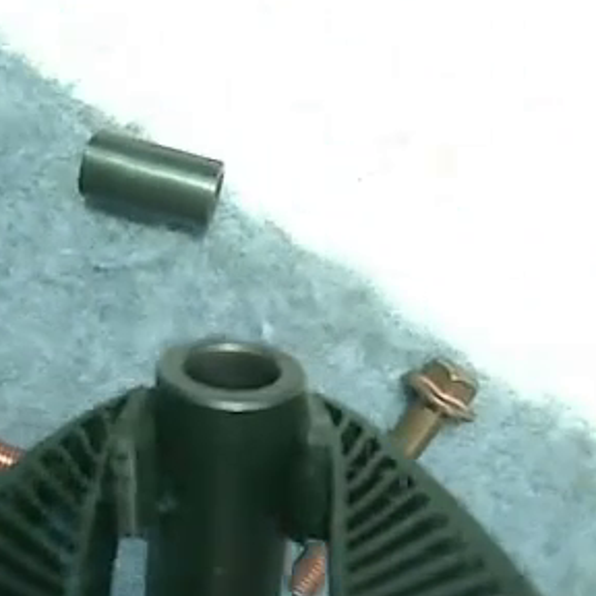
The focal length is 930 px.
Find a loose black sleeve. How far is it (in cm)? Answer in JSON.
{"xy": [152, 183], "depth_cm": 23.5}
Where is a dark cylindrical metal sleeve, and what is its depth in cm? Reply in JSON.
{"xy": [222, 503], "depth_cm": 11.2}
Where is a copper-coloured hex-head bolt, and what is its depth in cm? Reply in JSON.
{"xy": [435, 396], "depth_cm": 24.0}
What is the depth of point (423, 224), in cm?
24.6
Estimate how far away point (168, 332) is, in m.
0.25
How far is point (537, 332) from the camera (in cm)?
24.7
